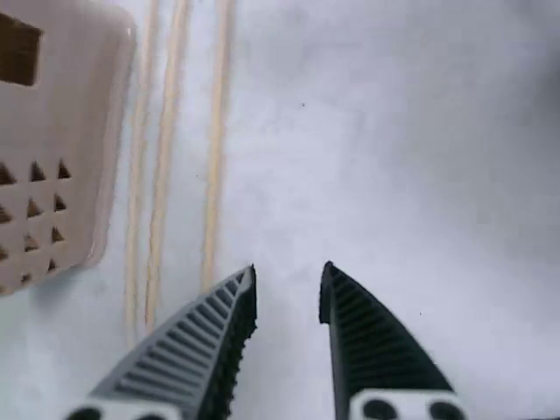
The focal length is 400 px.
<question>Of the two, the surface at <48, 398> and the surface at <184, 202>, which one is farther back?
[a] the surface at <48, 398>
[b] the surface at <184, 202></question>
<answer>a</answer>
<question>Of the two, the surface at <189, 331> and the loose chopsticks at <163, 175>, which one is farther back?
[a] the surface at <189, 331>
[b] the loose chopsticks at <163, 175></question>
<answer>b</answer>
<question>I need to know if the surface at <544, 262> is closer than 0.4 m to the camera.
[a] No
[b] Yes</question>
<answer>b</answer>
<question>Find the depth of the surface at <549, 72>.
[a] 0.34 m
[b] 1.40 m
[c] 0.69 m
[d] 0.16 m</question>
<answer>d</answer>
